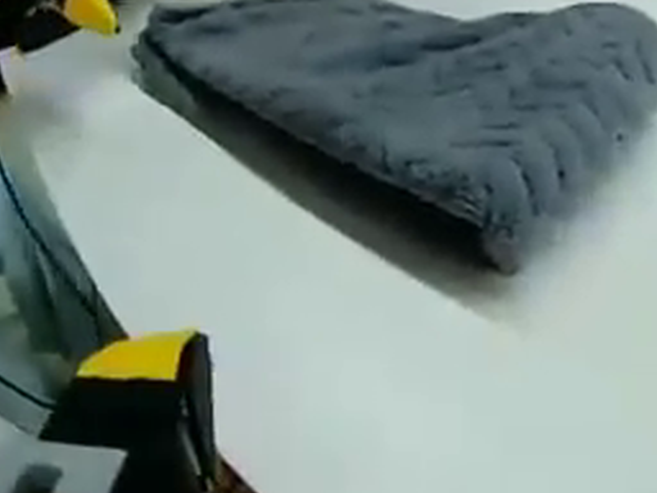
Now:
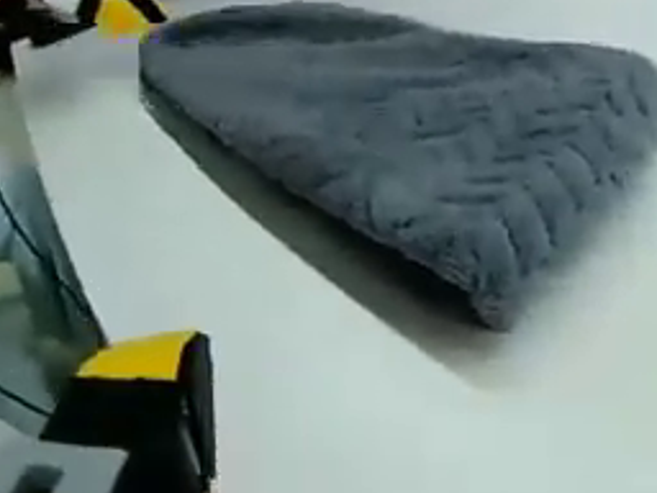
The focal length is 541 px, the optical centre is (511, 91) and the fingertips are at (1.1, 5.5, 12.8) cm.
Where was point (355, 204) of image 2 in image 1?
[366, 147]
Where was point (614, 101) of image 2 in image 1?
[622, 63]
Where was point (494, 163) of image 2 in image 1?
[508, 111]
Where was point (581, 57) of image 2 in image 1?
[595, 15]
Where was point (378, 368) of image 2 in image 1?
[393, 318]
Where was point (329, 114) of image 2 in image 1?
[338, 74]
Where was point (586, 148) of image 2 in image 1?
[596, 102]
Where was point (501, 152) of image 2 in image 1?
[515, 101]
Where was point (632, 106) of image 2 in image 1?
[638, 67]
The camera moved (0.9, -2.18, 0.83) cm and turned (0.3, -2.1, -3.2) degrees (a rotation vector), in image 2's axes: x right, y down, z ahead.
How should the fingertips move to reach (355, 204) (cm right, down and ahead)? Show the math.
In image 1: (366, 147)
Lens distortion: small
With the camera's turn undone = (366, 147) rotated by (-0.3, 2.1, 3.2) degrees = (384, 142)
Disparity in y = 142 - 204 = -62 px
Pixels from centre = 142 - 91 = 51 px
Depth = (focal length × move down - pixels from centre × move ahead) / disparity = (541 × (-2.18) - 51 × 0.83) / (-62) = (-1179.38 - 42.33) / (-62) = -1221.71 / (-62) = 19.7 cm
Right of the camera ≈ -6.0 cm
Down from the camera ≈ 4.3 cm
Offset = (right, down, depth) - fingertips = (-6.0, 4.3, 19.7) - (1.1, 5.5, 12.8) = (-7.1, -1.2, 6.9) cm
Between the fingers? no
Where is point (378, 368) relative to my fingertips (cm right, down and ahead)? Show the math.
In image 1: (393, 318)
Lens distortion: too large to triangulate
Depth by eye ≈ 17.3 cm
Right of the camera ≈ -4.8 cm
Down from the camera ≈ 10.0 cm
Offset = (right, down, depth) - fingertips = (-4.8, 10.0, 17.3) - (1.1, 5.5, 12.8) = (-5.9, 4.5, 4.5) cm
Between the fingers? no
